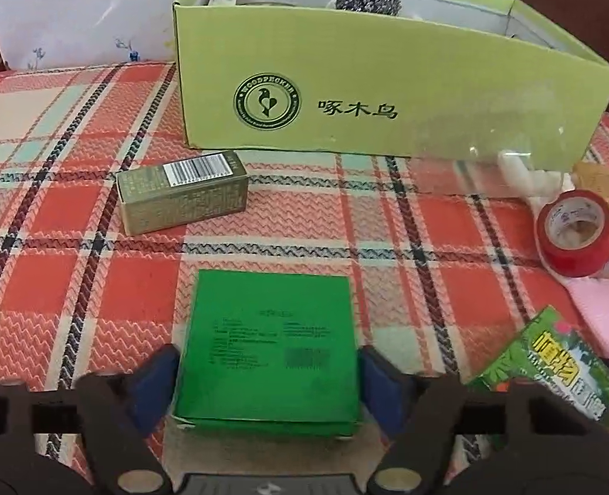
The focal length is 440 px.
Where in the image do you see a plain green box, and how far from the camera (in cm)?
(268, 349), 13.8 cm

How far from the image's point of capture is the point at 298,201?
224 mm

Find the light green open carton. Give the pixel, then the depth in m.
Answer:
(392, 85), 0.222 m

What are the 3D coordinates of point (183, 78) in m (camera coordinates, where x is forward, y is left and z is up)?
(0.210, 0.062, 0.088)

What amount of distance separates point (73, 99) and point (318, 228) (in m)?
0.210

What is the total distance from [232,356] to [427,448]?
79mm

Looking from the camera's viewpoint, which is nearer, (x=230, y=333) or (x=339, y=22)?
(x=230, y=333)

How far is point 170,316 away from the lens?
17.0 centimetres

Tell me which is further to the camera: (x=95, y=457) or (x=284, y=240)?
(x=284, y=240)

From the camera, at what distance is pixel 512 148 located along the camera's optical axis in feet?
0.846

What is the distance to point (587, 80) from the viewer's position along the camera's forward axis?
8.62 inches

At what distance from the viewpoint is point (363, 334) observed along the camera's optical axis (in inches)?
6.88

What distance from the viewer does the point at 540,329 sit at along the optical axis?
0.524ft

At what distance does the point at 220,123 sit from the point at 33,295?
0.438ft

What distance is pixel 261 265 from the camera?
19.4 cm

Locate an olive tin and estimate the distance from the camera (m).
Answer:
(183, 191), 0.190 m

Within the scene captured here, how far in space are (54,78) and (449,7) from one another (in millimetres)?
346

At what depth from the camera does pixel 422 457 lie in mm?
69

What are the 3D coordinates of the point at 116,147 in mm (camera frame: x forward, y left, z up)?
(237, 111, 60)

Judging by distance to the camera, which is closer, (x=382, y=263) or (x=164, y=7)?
(x=382, y=263)
